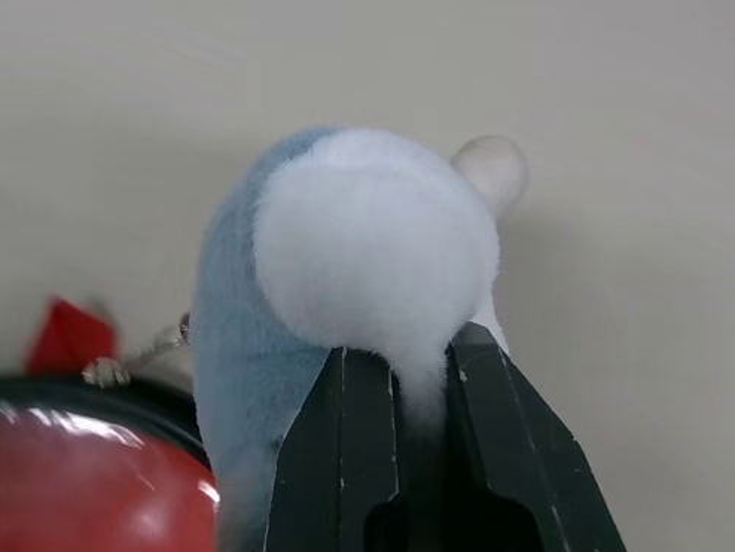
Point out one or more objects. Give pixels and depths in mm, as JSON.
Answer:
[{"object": "small blue-and-white plush toy", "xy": [350, 276], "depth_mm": 77}]

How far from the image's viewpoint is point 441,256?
0.078 metres

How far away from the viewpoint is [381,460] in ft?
0.207

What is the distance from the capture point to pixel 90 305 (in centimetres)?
17.8

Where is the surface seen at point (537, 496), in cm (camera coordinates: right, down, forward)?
(1.8, 2.3, 6.2)

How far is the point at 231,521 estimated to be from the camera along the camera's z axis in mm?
87

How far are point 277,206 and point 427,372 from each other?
3.1cm

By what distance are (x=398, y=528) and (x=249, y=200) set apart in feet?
0.171

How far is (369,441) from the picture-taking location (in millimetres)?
65

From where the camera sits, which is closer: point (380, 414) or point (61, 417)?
point (380, 414)

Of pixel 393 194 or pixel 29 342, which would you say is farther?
pixel 29 342

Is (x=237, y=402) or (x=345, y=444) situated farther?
(x=237, y=402)

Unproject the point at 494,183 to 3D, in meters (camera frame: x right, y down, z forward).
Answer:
(0.021, -0.016, 0.101)

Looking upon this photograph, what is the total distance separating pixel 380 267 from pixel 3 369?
146 mm

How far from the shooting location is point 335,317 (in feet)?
0.257

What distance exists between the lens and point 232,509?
0.290 ft

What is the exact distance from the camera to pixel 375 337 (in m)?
0.076
